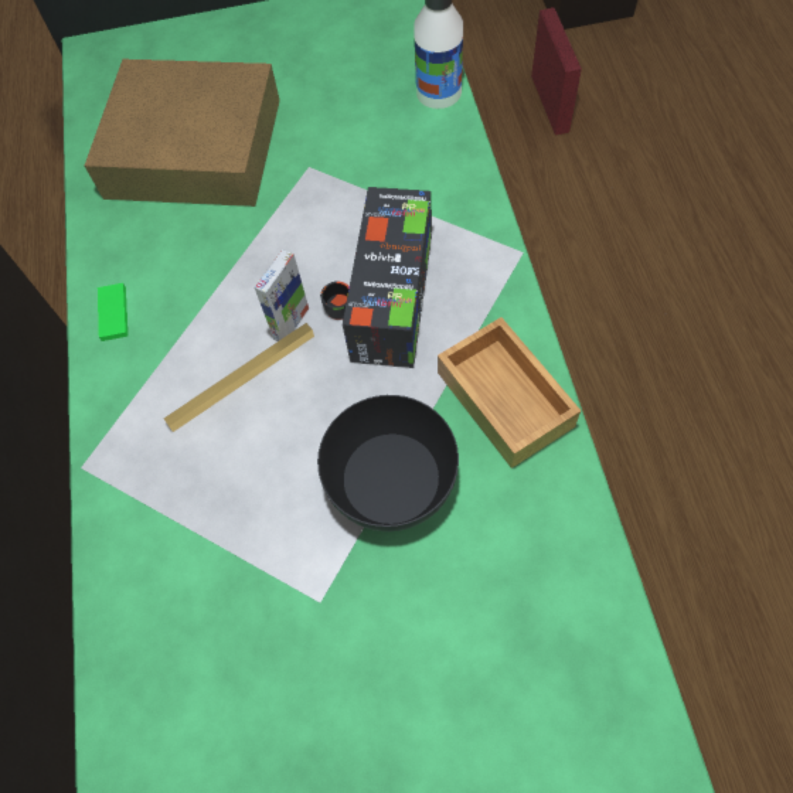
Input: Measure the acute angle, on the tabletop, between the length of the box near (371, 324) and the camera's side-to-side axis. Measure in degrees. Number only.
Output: 83
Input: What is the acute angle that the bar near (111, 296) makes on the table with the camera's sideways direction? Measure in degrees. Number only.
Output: 79
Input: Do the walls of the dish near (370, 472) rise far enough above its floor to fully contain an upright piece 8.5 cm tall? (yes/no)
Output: no
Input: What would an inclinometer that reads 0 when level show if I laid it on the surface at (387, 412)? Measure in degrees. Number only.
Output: 72
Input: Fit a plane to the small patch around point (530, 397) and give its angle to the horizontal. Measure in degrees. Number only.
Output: 0
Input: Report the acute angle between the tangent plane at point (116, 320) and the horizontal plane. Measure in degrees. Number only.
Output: 2
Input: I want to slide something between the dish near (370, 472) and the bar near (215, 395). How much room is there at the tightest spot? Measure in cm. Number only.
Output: 11.5
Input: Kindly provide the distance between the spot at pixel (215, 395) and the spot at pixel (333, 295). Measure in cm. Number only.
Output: 16.4
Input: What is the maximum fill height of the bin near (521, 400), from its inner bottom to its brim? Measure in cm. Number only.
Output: 3.0
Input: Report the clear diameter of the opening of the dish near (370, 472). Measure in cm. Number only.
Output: 12.4
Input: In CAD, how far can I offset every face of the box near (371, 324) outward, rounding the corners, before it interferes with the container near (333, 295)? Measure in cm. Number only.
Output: 0.5
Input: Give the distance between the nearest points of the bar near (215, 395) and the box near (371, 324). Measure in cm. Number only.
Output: 4.2
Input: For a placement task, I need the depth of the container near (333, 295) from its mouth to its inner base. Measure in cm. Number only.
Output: 2.0
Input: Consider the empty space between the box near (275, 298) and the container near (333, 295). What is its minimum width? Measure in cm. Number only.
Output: 1.5
